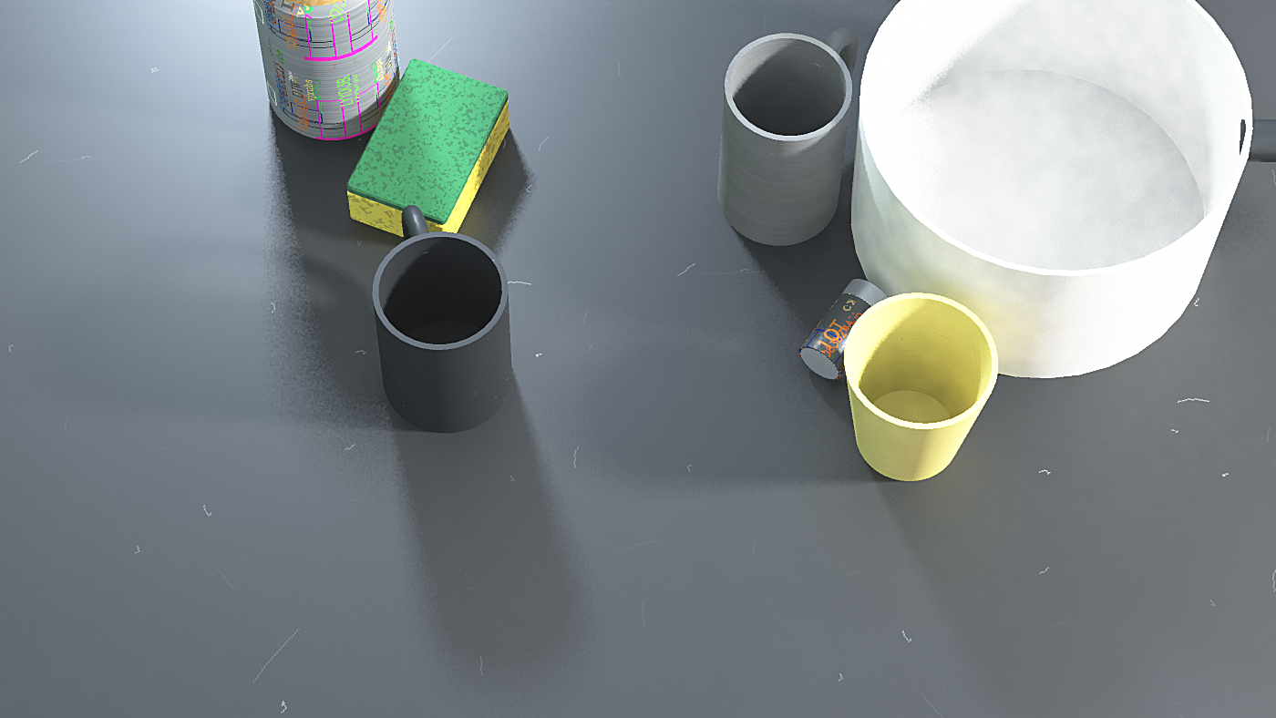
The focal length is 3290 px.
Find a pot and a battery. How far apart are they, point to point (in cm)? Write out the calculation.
Pot: pixel (1051, 168), depth: about 178.9 cm
Battery: pixel (838, 329), depth: about 171.6 cm
Gap across the image: about 14.9 cm
Depth gap = 178.9 - 171.6 = 7.3 cm
Straight-line distance = sqrt(gap across the image^2 + depth gap^2) = sqrt(14.9^2 + 7.3^2) = 16.6 cm
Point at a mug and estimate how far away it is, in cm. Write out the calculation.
Position in the image: (442, 309)
Edges: (375, 321), (508, 315)
Size in the image = sqrt((508 - 375)^2 + (321 - 315)^2) = 133 px
True size: about 6.6 cm
Distance = focal length * true size / size in the image = 3290 * 6.6 / 133 = 163.3 cm
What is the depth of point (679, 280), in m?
1.758
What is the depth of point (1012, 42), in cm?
179.5
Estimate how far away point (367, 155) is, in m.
1.751
